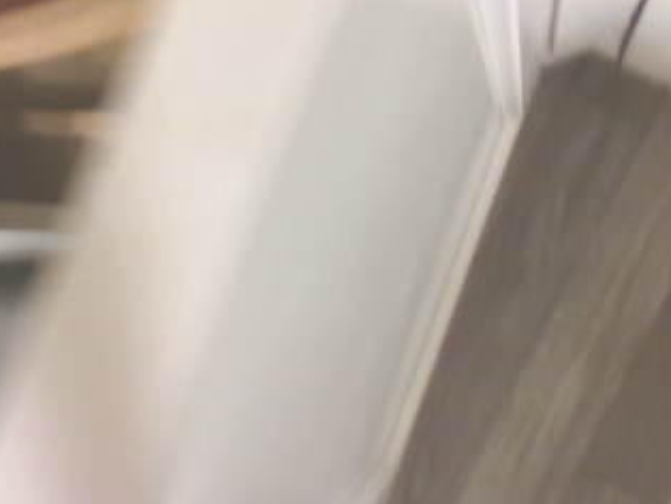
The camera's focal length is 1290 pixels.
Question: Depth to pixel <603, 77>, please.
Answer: Estimated at 0.938 m.

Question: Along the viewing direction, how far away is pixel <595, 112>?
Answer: 0.940 m from the camera.

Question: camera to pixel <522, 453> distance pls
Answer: Approximately 0.958 m.

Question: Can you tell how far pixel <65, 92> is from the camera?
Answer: It's about 0.814 m away.

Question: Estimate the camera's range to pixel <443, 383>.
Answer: Close to 0.963 m.

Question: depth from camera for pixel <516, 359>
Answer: It's about 0.955 m away.

